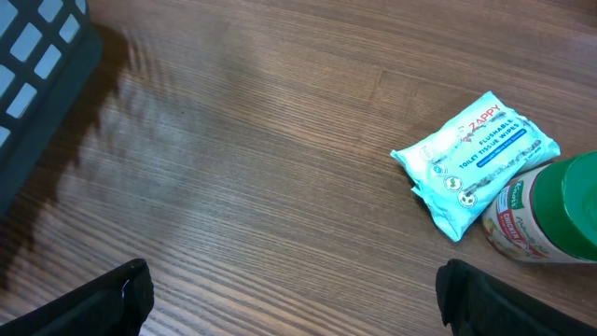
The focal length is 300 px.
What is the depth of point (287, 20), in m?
0.321
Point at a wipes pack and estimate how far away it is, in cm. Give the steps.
Pixel: (488, 145)
Opposite edges: (423, 197), (519, 115)
Size in the image = sqrt((519 - 423)^2 + (197 - 115)^2) = 126 px
Actual size ≈ 10.6 cm
Depth = focal length * actual size / size in the image = 300 * 10.6 / 126 = 25.2 cm
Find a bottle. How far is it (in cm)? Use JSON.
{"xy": [539, 216], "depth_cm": 19.0}
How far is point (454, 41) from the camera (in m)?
0.314
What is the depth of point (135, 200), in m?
0.260
